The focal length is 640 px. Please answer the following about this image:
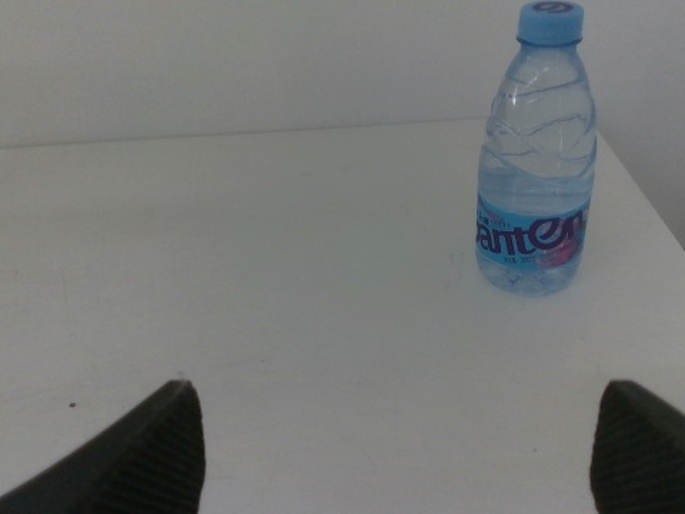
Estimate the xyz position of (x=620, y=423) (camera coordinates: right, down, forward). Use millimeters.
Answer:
(46, 27, 106)

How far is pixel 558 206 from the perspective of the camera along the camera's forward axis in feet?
1.21

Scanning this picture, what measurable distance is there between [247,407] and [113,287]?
0.506 ft

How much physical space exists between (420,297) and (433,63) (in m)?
0.29

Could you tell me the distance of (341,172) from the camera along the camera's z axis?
0.56 m

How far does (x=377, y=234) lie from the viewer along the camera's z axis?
47.4 centimetres

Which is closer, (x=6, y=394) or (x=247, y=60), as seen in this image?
(x=6, y=394)

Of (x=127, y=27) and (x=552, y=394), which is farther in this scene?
(x=127, y=27)

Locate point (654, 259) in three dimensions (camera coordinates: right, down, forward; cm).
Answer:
(20.8, 0.1, 42.8)

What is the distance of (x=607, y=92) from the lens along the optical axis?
62.1cm

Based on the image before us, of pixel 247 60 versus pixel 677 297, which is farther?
pixel 247 60

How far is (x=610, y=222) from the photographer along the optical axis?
1.545ft

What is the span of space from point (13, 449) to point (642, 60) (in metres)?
0.59

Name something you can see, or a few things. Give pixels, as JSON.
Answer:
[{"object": "clear water bottle", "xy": [534, 157]}]

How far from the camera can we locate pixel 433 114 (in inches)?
24.96

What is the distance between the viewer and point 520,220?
375 mm

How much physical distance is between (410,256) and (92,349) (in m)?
0.21

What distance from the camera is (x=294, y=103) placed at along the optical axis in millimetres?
626
